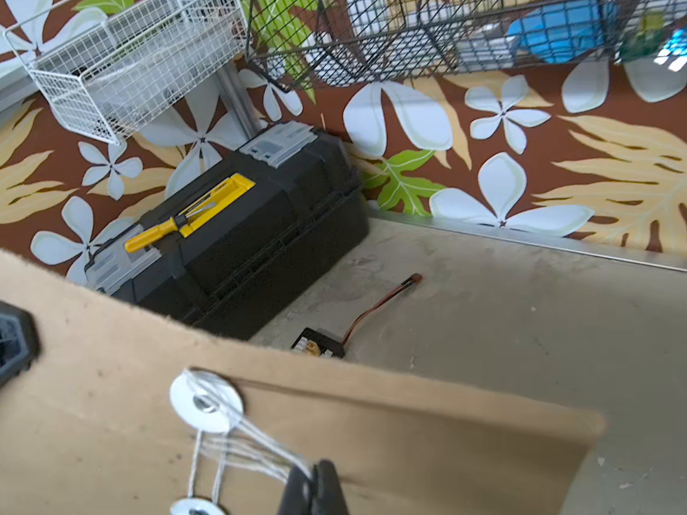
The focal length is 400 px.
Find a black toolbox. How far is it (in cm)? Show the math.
Location: (253, 234)
Edges: (192, 180), (281, 309)
Size in the image = √((281 − 192)² + (309 − 180)²) = 157 px
True size ≈ 23.5 cm
Distance from the camera = focal length × true size ÷ size in the image = 400 × 23.5 ÷ 157 = 59.9 cm
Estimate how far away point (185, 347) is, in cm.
12.2
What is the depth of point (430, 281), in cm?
56.1
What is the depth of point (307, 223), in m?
0.584
